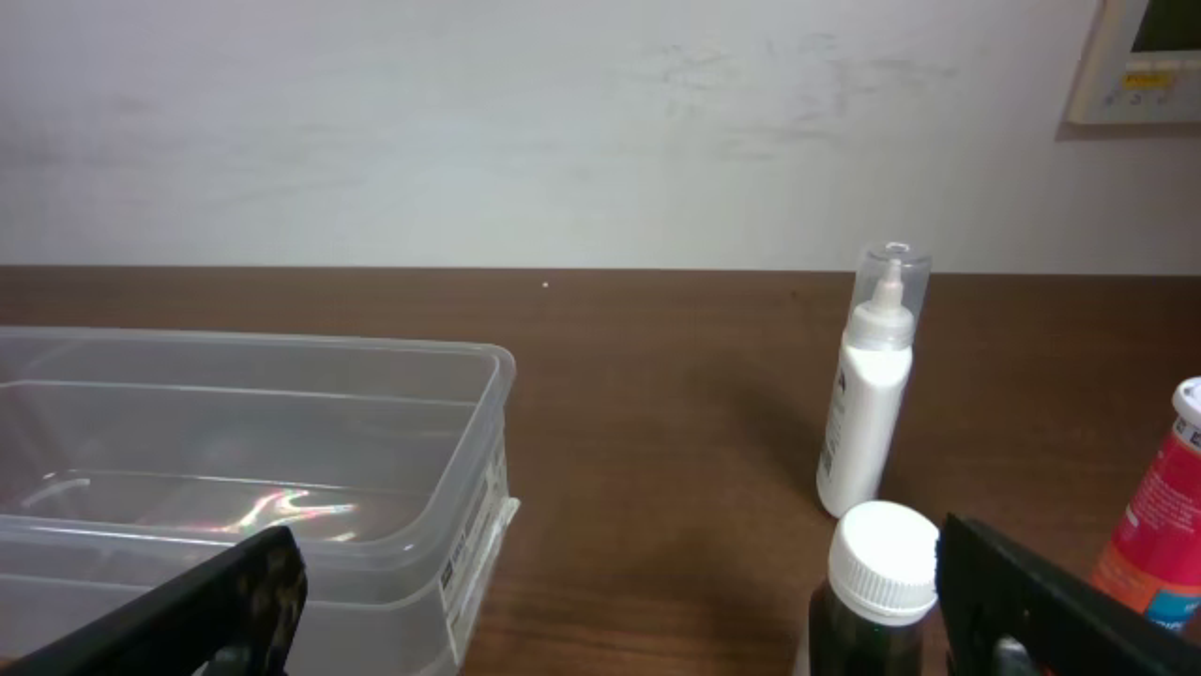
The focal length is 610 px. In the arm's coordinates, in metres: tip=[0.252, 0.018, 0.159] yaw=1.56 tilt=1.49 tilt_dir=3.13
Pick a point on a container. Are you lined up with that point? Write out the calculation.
Container: pixel (190, 440)
Going straight down, the gripper lands: below the image
Error right in the image ≈ -0.241 m
Error up in the image ≈ 0.210 m
Image right, in the arm's axes = (cos(yaw), sin(yaw)) = (cos(1.56), sin(1.56)) = (0.011, 1.000)
Image up, in the arm's axes = (-sin(yaw), cos(yaw)) = (-1.000, 0.011)
Move = error right * image right + error up * image up = -0.241 * (0.011, 1.000) + 0.210 * (-1.000, 0.011) = (-0.213, -0.239) m
Goal = tip + move = (0.252, 0.018) + (-0.213, -0.239) = (0.039, -0.221) m
Distance to move = sqrt((-0.213)^2 + (-0.239)^2) = 0.320 m
Lined up (within 0.02 m)? 0.320 >= 0.02, so no
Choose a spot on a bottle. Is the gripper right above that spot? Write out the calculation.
Bottle: pixel (894, 271)
Going straight down, the gripper lands: below the image
Error right in the image ≈ 0.134 m
Error up in the image ≈ 0.190 m
Image right, in the arm's axes = (cos(yaw), sin(yaw)) = (cos(1.56), sin(1.56)) = (0.011, 1.000)
Image up, in the arm's axes = (-sin(yaw), cos(yaw)) = (-1.000, 0.011)
Move = error right * image right + error up * image up = 0.134 * (0.011, 1.000) + 0.190 * (-1.000, 0.011) = (-0.189, 0.136) m
Goal = tip + move = (0.252, 0.018) + (-0.189, 0.136) = (0.063, 0.154) m
Distance to move = sqrt((-0.189)^2 + 0.136^2) = 0.233 m
Lined up (within 0.02 m)? 0.233 >= 0.02, so no
